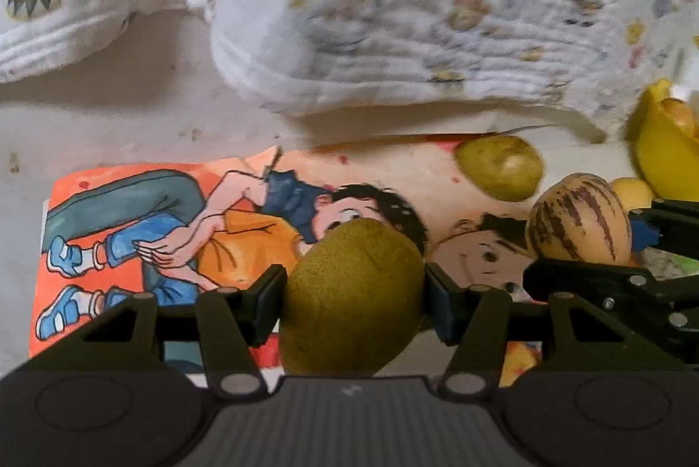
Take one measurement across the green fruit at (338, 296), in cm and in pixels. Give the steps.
Real size ~ 5.0 cm
Opposite edges: (284, 294), (422, 300)
Size in the image = sqrt((422 - 284)**2 + (300 - 294)**2) = 138 px
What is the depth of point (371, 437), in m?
0.045
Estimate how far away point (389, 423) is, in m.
0.048
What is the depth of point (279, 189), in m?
0.267
